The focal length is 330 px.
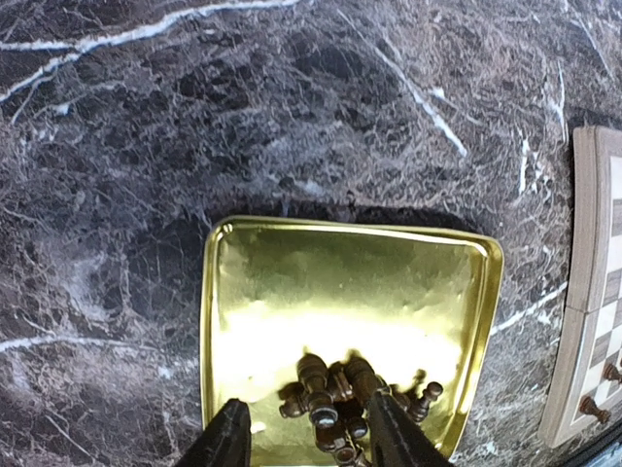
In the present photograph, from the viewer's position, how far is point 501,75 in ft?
0.597

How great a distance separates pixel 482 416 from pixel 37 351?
1.063 feet

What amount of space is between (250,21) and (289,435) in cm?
24.5

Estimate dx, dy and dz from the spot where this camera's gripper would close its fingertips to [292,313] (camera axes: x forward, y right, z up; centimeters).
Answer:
(8.3, -0.8, 1.2)

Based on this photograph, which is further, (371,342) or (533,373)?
(533,373)

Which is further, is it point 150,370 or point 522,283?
point 522,283

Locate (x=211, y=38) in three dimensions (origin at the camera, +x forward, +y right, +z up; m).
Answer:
(0.153, -0.049, 0.105)

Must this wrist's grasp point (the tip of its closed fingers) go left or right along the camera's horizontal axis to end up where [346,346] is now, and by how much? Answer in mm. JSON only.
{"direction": "right", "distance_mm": 23}

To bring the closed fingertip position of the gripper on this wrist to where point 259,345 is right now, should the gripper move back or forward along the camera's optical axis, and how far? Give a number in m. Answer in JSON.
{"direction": "forward", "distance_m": 0.082}

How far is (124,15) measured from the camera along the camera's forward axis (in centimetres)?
14.3

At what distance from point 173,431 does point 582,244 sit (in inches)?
12.58

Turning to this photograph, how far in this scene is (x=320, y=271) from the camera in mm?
175

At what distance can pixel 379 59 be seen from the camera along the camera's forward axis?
169 mm

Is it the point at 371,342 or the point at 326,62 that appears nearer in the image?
the point at 326,62

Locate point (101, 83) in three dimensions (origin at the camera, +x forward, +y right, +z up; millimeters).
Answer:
(147, -110, 83)

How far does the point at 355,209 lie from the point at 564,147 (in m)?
0.184

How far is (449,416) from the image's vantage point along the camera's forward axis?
7.92 inches

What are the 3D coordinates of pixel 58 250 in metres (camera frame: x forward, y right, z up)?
(0.153, -0.137, -0.009)

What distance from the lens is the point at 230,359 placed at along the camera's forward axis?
0.173 meters

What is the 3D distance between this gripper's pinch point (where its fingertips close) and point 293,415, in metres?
0.090

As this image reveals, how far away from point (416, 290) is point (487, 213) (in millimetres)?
69

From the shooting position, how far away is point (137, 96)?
151 millimetres

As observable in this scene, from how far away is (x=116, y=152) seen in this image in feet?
0.502

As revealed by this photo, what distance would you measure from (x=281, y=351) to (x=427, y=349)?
91 mm

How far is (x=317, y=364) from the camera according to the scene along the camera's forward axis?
17.3 cm
